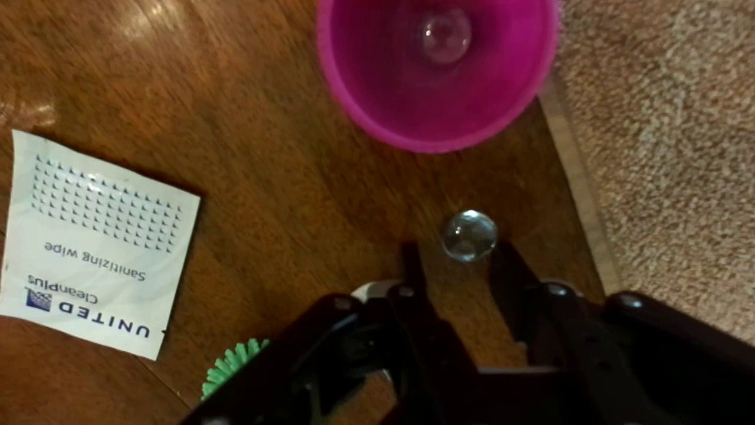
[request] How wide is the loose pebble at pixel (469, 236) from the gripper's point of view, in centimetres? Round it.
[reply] About 2 centimetres, judging by the image.
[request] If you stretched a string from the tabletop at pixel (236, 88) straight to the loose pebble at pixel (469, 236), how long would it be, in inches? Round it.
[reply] Around 4 inches.
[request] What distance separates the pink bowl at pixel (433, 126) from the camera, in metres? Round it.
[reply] Looks like 0.13 metres.
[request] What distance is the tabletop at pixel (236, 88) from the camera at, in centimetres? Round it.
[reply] The depth is 14 centimetres.
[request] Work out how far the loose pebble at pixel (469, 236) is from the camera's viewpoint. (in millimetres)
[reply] Looks like 165 millimetres.
